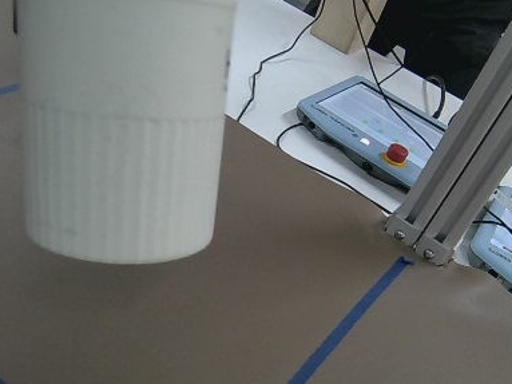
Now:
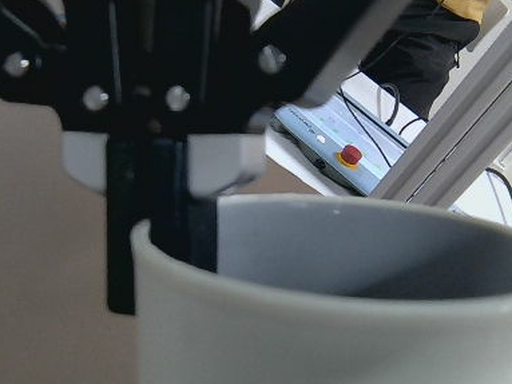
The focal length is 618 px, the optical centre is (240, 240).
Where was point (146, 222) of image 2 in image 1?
moved
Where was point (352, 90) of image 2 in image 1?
[394, 88]
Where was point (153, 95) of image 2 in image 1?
moved
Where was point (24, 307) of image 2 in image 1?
[83, 338]
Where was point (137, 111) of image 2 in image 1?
moved
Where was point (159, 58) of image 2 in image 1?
moved
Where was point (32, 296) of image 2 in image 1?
[90, 327]
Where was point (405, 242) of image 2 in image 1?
moved
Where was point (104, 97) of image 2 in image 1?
moved
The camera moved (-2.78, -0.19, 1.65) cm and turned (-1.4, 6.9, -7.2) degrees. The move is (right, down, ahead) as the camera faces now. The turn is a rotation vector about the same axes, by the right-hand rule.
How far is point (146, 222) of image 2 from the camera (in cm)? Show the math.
Match in image 1: it moved, so can't triangulate
Estimated depth ≈ 12.6 cm
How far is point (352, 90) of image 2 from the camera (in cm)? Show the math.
Match in image 1: (394, 88)
Lens distortion: small
Without the rotation = (394, 88) rotated by (1.4, -6.9, 7.2) degrees = (336, 91)
Disparity in x = 336 - 352 = -16 px
Pixels from centre = 336 - 240 = 96 px
Depth = (focal length · move right - pixels from centre · move ahead) / disparity = (618 · (-2.78) - 96 · 1.65) / (-16) = (-1718.04 - 158.4) / (-16) = -1876.44 / (-16) = 117.3 cm
